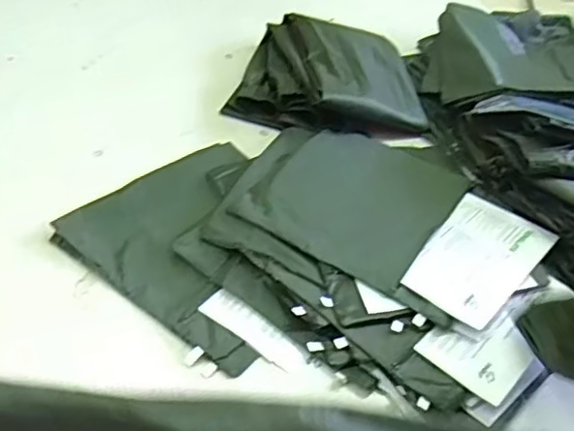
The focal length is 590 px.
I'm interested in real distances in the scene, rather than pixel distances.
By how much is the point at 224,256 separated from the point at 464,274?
283 millimetres

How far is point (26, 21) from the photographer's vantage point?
1.085 metres

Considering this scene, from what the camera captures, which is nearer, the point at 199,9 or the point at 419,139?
the point at 419,139

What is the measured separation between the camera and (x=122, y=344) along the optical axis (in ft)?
2.037

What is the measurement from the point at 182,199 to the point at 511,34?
734 mm

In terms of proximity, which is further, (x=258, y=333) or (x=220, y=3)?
(x=220, y=3)

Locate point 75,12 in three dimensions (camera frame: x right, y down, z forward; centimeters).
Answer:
(-40.8, -39.2, 114.0)

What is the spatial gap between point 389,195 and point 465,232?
0.110 meters

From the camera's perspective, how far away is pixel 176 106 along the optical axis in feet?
3.077

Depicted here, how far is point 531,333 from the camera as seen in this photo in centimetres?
61.9

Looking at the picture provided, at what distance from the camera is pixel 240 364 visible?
2.020 feet

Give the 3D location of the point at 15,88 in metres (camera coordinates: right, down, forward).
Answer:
(-0.429, -0.201, 0.937)

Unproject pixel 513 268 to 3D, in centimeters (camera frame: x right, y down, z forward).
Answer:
(27.0, 6.4, 69.7)

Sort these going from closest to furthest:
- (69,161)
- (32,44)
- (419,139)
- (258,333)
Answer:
(258,333) < (69,161) < (419,139) < (32,44)

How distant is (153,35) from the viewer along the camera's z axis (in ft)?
3.607

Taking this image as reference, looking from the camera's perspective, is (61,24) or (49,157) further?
(61,24)

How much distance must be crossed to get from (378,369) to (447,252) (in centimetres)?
18.1

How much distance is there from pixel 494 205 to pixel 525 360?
23.6 cm

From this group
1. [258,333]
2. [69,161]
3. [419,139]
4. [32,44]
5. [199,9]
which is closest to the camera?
[258,333]

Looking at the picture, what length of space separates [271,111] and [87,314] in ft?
1.379

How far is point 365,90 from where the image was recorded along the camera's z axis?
2.954 feet

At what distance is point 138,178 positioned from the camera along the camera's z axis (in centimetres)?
80.1

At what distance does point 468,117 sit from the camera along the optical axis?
88.8 cm
